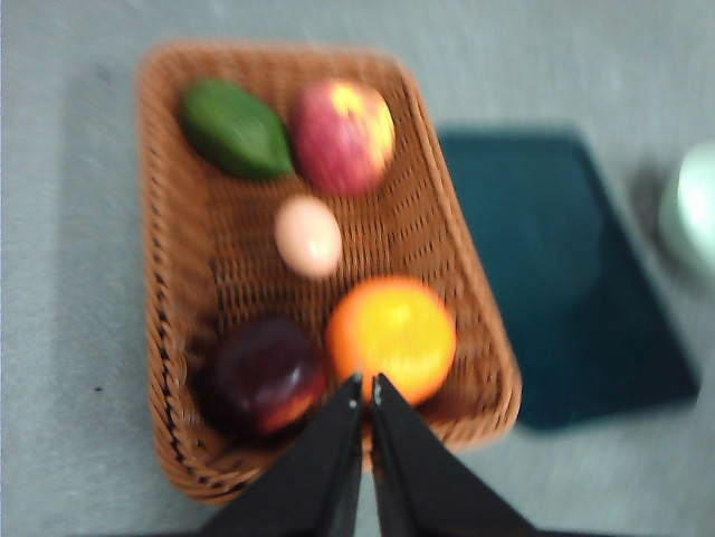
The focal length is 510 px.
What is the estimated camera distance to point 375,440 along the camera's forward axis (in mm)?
105

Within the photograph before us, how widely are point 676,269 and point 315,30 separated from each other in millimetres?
393

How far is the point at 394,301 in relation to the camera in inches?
11.61

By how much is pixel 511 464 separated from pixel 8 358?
32.0cm

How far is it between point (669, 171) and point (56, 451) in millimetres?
559

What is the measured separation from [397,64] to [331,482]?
0.369m

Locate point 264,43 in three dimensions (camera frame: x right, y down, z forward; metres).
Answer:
(-0.096, -0.200, 0.455)

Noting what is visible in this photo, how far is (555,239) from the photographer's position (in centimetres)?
43.1

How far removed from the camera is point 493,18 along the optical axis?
1.812ft

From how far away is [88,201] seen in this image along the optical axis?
1.157ft

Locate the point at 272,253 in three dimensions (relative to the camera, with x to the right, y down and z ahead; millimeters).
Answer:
(-70, -10, 356)

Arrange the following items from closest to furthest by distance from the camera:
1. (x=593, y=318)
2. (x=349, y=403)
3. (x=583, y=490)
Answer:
(x=349, y=403) → (x=583, y=490) → (x=593, y=318)

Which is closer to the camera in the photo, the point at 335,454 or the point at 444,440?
the point at 335,454

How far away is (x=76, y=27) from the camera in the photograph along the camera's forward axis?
417mm

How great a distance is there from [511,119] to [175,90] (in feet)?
0.983

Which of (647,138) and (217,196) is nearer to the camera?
(217,196)

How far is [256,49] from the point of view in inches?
14.41

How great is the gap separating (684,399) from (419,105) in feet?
0.996

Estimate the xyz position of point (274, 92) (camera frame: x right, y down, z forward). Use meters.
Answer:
(-0.074, -0.132, 0.385)

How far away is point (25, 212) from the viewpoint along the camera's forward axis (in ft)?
1.113

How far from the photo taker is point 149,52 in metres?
0.421

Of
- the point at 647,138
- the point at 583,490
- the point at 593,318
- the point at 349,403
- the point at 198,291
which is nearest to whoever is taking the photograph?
the point at 349,403

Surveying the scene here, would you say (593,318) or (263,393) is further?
(593,318)
